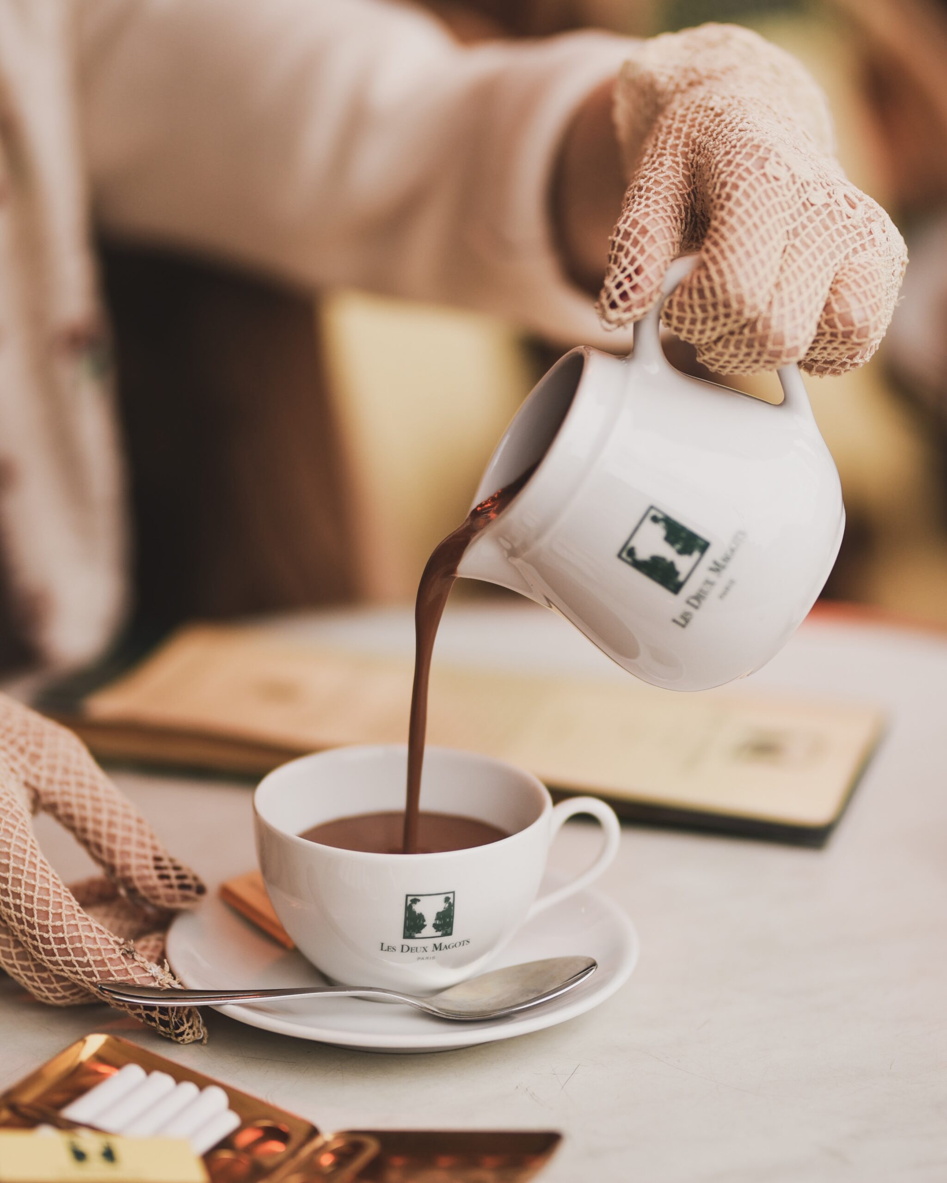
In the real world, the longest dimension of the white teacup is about 0.112 m.
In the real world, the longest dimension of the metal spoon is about 0.154 m.
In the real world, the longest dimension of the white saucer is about 0.149 m.
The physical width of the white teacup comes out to 0.078 m.
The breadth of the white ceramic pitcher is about 0.105 m.
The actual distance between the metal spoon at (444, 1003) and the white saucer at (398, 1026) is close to 0.020 m.
